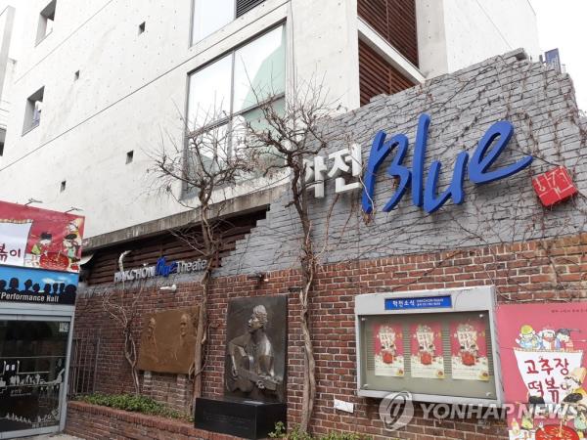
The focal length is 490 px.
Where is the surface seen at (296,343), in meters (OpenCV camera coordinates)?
(0.05, 1.73, 6.92)

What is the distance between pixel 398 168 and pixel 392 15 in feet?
18.6

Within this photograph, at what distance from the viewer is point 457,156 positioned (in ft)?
19.1

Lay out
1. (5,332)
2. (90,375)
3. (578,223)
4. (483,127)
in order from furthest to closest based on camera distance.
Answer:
(90,375) > (5,332) > (483,127) > (578,223)

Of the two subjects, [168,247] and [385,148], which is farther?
[168,247]

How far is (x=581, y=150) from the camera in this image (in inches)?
196

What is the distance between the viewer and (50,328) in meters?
9.82

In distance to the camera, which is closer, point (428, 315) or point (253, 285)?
point (428, 315)

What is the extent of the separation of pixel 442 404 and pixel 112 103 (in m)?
11.7

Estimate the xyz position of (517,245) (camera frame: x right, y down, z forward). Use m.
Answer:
(2.36, 0.27, 5.23)

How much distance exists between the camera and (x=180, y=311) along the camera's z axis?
8953 mm

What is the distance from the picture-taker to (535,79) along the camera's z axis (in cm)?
552

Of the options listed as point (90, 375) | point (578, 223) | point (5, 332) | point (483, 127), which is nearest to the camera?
point (578, 223)

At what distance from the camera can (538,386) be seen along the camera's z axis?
4805mm

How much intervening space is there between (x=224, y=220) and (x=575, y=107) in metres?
5.96

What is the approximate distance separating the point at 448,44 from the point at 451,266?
7.06m

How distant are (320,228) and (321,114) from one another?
6.71 ft

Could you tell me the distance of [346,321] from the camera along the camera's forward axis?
21.1 ft

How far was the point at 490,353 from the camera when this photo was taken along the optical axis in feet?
16.9

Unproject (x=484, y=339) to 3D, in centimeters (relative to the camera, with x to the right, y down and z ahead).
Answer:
(202, 126, 521)

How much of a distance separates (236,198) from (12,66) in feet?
80.6

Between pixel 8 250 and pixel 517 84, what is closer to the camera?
pixel 517 84

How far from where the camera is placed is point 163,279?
9766 mm
